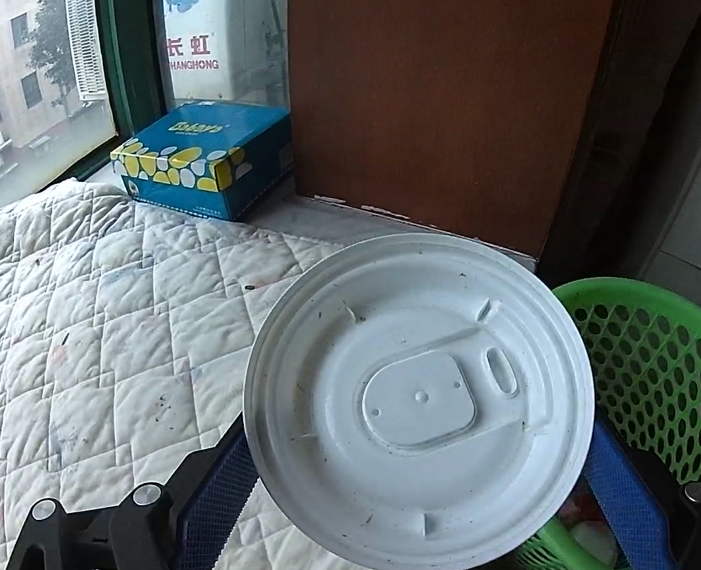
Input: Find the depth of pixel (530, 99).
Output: 30.0 cm
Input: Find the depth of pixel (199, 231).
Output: 44.9 cm
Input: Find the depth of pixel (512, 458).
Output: 9.3 cm
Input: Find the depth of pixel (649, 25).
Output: 38.6 cm
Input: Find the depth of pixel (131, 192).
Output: 52.3 cm
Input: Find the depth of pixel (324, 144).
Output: 43.7 cm
